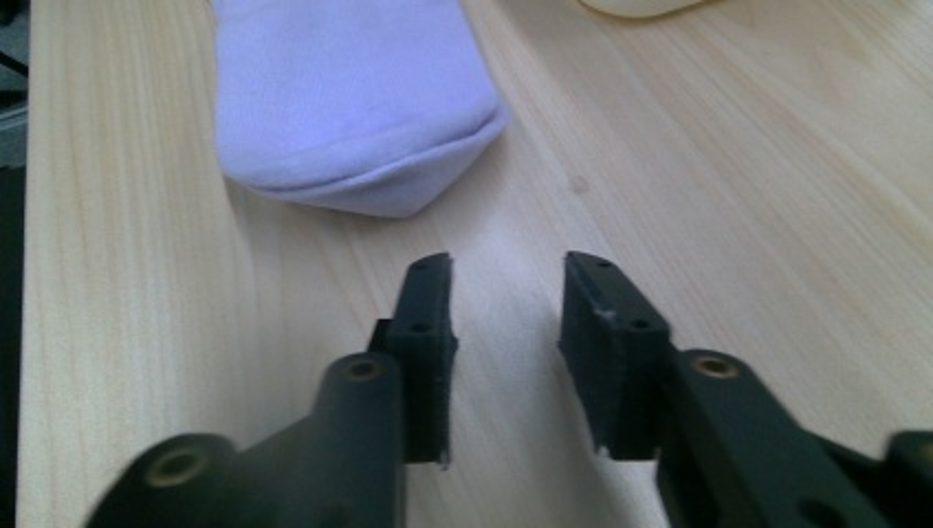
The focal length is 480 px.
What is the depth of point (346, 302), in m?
0.12
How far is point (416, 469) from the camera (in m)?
0.10
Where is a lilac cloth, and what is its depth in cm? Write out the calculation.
Pixel: (361, 111)
Opposite edges: (216, 108), (502, 108)
Apparent span = 502 - 216 = 286 px
Actual span ≈ 8.2 cm
Distance = focal length · actual span / apparent span = 480 · 8.2 / 286 = 13.8 cm
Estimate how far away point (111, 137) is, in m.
0.15
